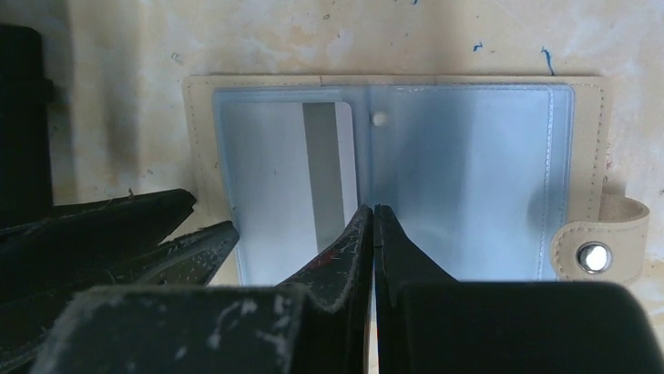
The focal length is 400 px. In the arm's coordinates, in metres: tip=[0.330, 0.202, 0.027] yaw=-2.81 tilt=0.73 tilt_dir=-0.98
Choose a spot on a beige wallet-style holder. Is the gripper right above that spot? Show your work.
Beige wallet-style holder: pixel (314, 145)
Spot straight below the gripper: (381, 205)
Error right in the image ≈ -0.027 m
Error up in the image ≈ 0.023 m
Image right, in the arm's axes = (cos(yaw), sin(yaw)) = (cos(-2.81), sin(-2.81)) = (-0.946, -0.326)
Image up, in the arm's axes = (-sin(yaw), cos(yaw)) = (0.326, -0.946)
Move = error right · image right + error up · image up = -0.027 · (-0.946, -0.326) + 0.023 · (0.326, -0.946) = (0.033, -0.013) m
Goal = tip + move = (0.330, 0.202) + (0.033, -0.013) = (0.363, 0.189) m
Distance to move = √(0.033² + (-0.013)²) = 0.035 m
Lined up (within 0.02 m)? 0.035 ≥ 0.02, so no
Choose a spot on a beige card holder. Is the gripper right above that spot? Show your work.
Beige card holder: pixel (607, 225)
Spot straight below the gripper: (381, 205)
Error right in the image ≈ 0.080 m
Error up in the image ≈ 0.001 m
Image right, in the arm's axes = (cos(yaw), sin(yaw)) = (cos(-2.81), sin(-2.81)) = (-0.946, -0.326)
Image up, in the arm's axes = (-sin(yaw), cos(yaw)) = (0.326, -0.946)
Move = error right · image right + error up · image up = 0.080 · (-0.946, -0.326) + 0.001 · (0.326, -0.946) = (-0.075, -0.027) m
Goal = tip + move = (0.330, 0.202) + (-0.075, -0.027) = (0.255, 0.175) m
Distance to move = √((-0.075)² + (-0.027)²) = 0.080 m
Lined up (within 0.02 m)? 0.080 ≥ 0.02, so no
